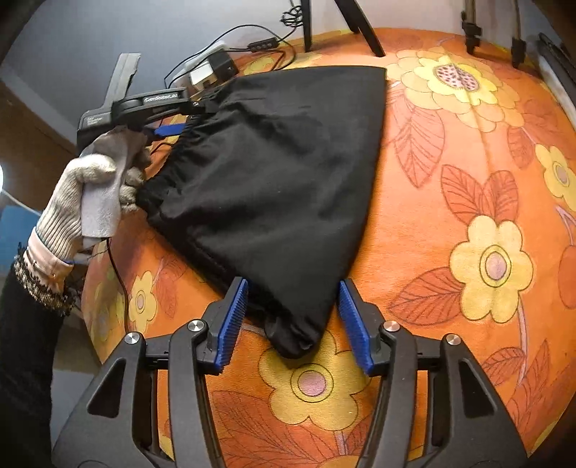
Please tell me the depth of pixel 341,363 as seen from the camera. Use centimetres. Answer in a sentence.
Measured from the camera, pixel 341,363 is 9.8cm away.
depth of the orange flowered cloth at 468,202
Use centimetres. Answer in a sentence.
The depth of the orange flowered cloth at 468,202 is 9.8cm.
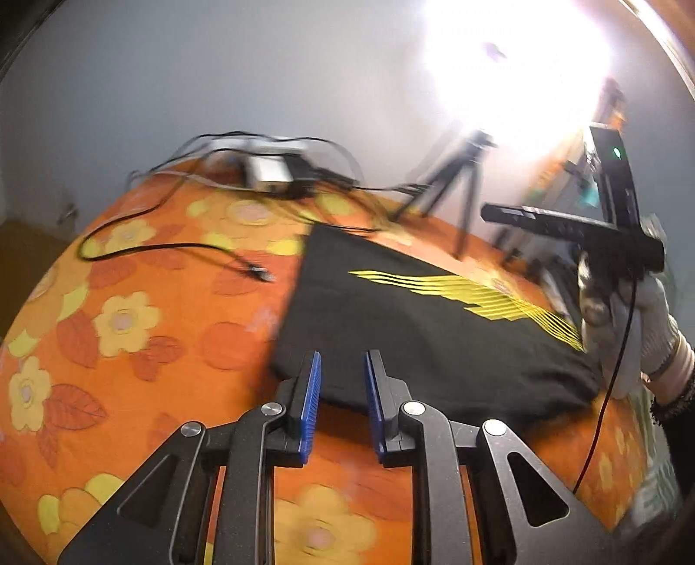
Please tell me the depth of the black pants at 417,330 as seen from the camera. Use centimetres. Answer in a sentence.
Measured from the camera, the black pants at 417,330 is 23.8cm away.
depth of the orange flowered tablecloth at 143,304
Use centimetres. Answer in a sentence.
The depth of the orange flowered tablecloth at 143,304 is 17.8cm.
